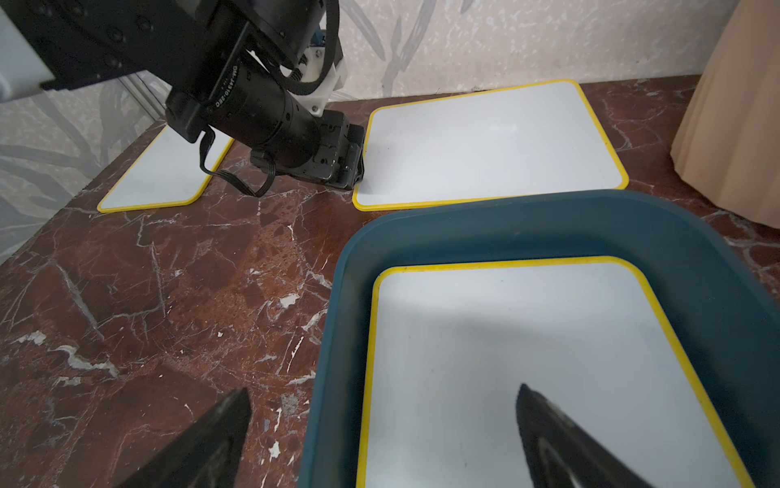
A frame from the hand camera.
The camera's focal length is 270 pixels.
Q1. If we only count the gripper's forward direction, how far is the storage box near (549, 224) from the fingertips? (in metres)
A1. 0.15m

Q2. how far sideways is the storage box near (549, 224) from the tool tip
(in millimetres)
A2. 136mm right

